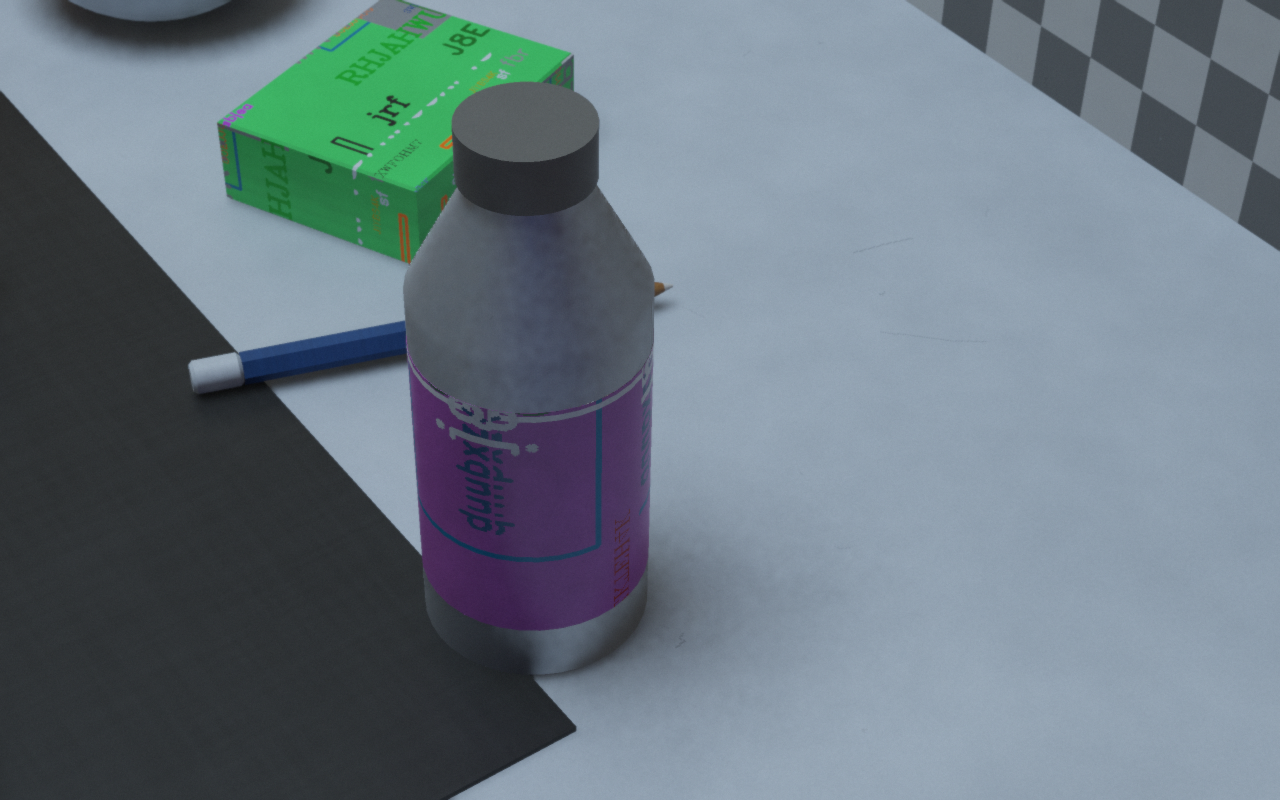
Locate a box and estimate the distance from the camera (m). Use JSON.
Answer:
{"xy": [373, 123], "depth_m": 0.625}

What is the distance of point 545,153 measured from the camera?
16.49 inches

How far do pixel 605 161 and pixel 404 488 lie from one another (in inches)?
6.31

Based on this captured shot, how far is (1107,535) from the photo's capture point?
53.6cm

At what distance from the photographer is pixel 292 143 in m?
0.616

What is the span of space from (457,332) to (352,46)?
0.247 meters

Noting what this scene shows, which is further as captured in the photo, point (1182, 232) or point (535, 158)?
point (1182, 232)

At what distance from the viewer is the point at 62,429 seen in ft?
1.833

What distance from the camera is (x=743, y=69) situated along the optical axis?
0.705 m

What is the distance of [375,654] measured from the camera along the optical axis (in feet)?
1.637

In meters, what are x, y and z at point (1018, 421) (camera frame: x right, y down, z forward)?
(0.102, 0.006, 0.570)

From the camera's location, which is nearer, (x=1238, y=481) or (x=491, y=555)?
(x=491, y=555)

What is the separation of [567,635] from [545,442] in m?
0.061

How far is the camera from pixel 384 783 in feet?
1.540

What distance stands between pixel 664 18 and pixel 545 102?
1.006 feet

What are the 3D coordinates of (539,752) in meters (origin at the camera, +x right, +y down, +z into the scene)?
(-0.023, 0.080, 0.479)

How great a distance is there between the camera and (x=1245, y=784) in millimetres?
475

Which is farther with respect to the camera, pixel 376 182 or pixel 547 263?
pixel 376 182
